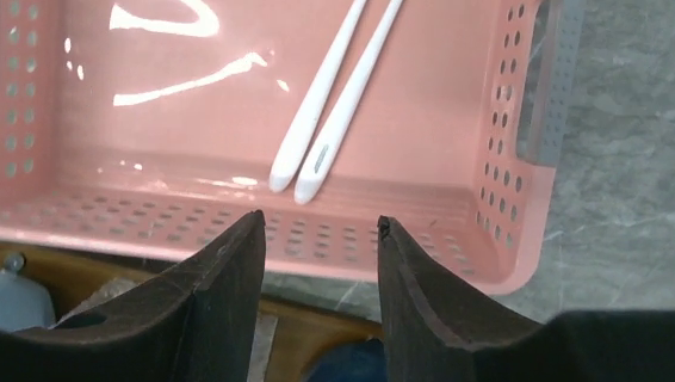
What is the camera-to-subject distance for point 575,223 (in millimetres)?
332

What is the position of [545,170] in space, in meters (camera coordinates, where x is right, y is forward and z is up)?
(0.097, 0.241, 0.010)

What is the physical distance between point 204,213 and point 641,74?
0.278 m

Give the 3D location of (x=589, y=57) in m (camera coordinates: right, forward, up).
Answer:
(0.155, 0.311, 0.082)

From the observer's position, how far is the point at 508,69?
0.283 metres

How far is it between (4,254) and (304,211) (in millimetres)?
183

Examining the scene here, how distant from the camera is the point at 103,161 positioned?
32.4cm

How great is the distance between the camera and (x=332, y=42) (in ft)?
1.007

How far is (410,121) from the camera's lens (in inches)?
12.47

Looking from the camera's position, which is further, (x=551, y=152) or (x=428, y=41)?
(x=428, y=41)

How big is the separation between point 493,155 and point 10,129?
0.270 meters

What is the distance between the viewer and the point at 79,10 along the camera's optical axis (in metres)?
0.306

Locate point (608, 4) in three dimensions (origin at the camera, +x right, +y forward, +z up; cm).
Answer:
(16.5, 30.5, 11.3)

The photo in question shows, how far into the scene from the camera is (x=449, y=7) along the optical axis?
0.995ft

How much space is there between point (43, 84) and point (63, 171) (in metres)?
0.055

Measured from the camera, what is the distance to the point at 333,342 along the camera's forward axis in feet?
1.055

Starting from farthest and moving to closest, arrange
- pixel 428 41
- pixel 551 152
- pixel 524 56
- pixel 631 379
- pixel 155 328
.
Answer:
pixel 428 41
pixel 524 56
pixel 551 152
pixel 155 328
pixel 631 379

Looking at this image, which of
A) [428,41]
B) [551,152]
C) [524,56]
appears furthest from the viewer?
[428,41]

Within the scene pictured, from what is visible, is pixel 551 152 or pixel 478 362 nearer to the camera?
pixel 478 362

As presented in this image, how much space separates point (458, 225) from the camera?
32.6 cm

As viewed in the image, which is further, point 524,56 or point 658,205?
point 658,205

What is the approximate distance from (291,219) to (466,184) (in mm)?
111

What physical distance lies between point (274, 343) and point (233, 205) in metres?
0.089
